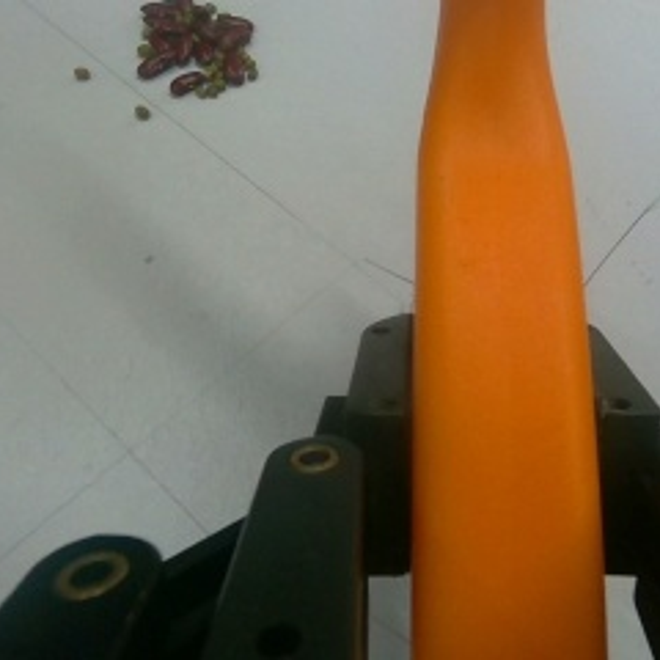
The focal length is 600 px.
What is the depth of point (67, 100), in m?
0.232
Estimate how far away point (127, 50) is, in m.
0.250
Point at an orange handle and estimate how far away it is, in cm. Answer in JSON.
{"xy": [507, 510], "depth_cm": 7.1}
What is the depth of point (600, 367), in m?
0.090
